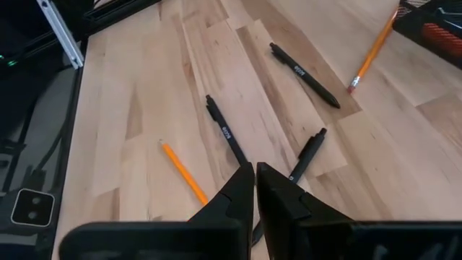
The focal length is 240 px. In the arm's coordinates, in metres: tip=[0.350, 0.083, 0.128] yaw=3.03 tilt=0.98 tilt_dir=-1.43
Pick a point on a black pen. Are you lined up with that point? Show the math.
Black pen: at (279, 53)
Where the gripper would land if lowered vertically: (298, 225)
Offset right in the picture ≈ 0.008 m, after correcting for the viewing angle (in raw pixels, the point is left of the landing spot)
Offset up in the picture ≈ 0.219 m
Picture right, in the arm's axes = (cos(yaw), sin(yaw)) = (cos(3.03), sin(3.03)) = (-0.994, 0.111)
Picture up, in the arm's axes = (-sin(yaw), cos(yaw)) = (-0.111, -0.994)
Move = offset right * picture right + offset up * picture up = 0.008 * (-0.994, 0.111) + 0.219 * (-0.111, -0.994) = (-0.032, -0.217) m
Goal = tip + move = (0.350, 0.083) + (-0.032, -0.217) = (0.318, -0.134) m
Distance to move = sqrt((-0.032)^2 + (-0.217)^2) = 0.219 m
Lined up (within 0.02 m)? 0.219 >= 0.02, so no
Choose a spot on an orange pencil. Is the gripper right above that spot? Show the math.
Orange pencil: at (199, 193)
Where the gripper would land if lowered vertically: (298, 225)
Offset right in the picture ≈ -0.100 m
Offset up in the picture ≈ 0.038 m
Picture right, in the arm's axes = (cos(yaw), sin(yaw)) = (cos(3.03), sin(3.03)) = (-0.994, 0.111)
Picture up, in the arm's axes = (-sin(yaw), cos(yaw)) = (-0.111, -0.994)
Move = offset right * picture right + offset up * picture up = -0.100 * (-0.994, 0.111) + 0.038 * (-0.111, -0.994) = (0.095, -0.049) m
Goal = tip + move = (0.350, 0.083) + (0.095, -0.049) = (0.445, 0.034) m
Distance to move = sqrt(0.095^2 + (-0.049)^2) = 0.107 m
Lined up (within 0.02 m)? 0.107 >= 0.02, so no
